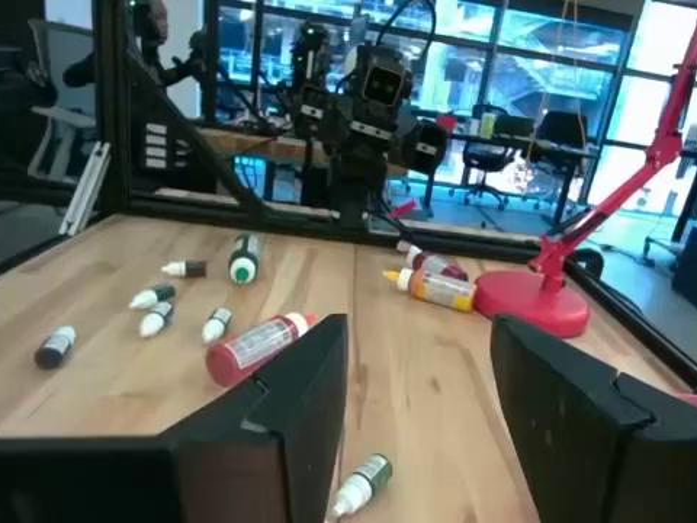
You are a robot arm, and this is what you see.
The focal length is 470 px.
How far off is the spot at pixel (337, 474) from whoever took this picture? Estimated at 30.9 cm.
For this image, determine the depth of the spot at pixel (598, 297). That's 65.0 cm.
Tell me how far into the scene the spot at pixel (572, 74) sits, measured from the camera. 407.5 cm or so.
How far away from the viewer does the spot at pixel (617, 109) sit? It's about 415.1 cm away.
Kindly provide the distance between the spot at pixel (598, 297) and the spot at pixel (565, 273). Roughly 10.1 cm in a straight line.
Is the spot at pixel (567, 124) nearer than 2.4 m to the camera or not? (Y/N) N
